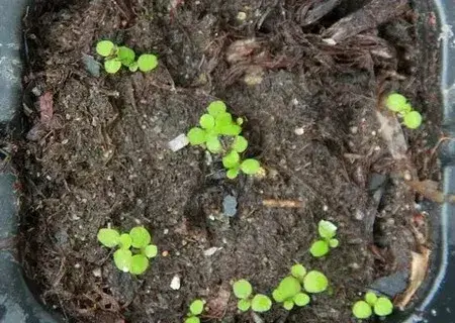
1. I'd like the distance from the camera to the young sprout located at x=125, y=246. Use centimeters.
17.3 cm
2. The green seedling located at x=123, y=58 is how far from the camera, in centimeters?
17.6 cm
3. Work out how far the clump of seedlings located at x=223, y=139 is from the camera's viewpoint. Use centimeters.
17.7 cm
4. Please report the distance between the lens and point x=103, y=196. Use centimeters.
17.7 cm
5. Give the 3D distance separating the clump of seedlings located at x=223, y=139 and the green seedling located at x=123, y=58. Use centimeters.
2.3 cm
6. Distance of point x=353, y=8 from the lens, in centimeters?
18.4 cm
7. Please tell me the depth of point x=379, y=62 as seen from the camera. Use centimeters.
17.9 cm
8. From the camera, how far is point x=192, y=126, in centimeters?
17.8 cm
